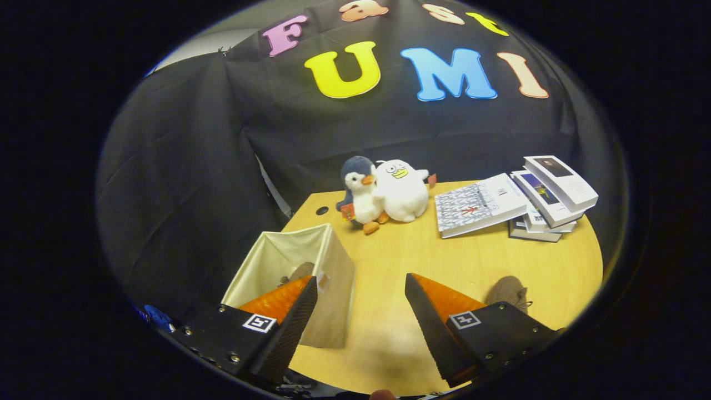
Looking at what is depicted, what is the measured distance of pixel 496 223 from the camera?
13.91 inches

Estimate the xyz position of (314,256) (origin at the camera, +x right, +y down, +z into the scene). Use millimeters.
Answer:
(-110, 138, 418)

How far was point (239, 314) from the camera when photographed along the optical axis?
0.065 metres

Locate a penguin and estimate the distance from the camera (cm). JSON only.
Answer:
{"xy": [361, 194], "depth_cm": 50.3}

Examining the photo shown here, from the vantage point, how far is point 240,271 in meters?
0.300

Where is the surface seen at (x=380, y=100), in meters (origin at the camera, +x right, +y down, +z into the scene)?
(0.082, -0.498, 0.619)

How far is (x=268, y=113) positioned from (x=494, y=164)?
1.129 m

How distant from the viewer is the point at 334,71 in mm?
562

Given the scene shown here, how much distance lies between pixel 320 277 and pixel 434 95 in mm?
776

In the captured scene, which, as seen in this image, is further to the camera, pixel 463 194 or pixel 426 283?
pixel 463 194

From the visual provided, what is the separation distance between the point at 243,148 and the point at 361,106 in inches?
26.82

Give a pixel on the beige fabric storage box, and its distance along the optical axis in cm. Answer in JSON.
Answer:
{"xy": [333, 272], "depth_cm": 31.2}

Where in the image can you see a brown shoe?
(300, 272)

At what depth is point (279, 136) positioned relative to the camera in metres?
0.811

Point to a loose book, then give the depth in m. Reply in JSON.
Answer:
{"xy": [477, 205], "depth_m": 0.405}

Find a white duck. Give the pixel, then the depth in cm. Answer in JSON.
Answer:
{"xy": [401, 191], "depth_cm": 48.0}

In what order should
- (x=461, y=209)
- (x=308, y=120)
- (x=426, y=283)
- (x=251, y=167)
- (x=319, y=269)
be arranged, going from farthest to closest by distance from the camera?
1. (x=251, y=167)
2. (x=308, y=120)
3. (x=461, y=209)
4. (x=319, y=269)
5. (x=426, y=283)

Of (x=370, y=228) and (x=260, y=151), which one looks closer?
(x=370, y=228)

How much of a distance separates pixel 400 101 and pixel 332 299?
773 millimetres

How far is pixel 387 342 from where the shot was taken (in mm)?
255

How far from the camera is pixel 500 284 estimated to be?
250 mm

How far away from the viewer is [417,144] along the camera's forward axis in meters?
0.698
